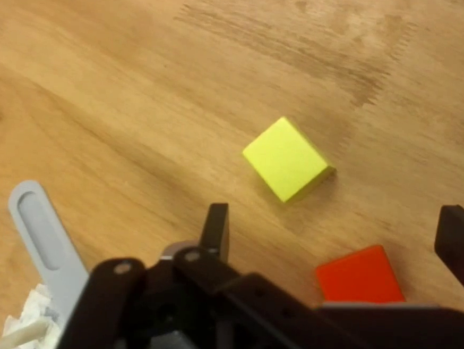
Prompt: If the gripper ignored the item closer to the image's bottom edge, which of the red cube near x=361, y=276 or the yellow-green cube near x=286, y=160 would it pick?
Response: the yellow-green cube

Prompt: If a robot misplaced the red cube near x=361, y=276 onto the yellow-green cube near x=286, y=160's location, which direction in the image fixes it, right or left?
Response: right

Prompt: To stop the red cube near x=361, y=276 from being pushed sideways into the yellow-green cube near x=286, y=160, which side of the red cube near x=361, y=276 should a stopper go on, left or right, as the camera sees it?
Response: left

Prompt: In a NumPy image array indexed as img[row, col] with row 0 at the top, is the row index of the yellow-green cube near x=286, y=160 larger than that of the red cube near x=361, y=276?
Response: no

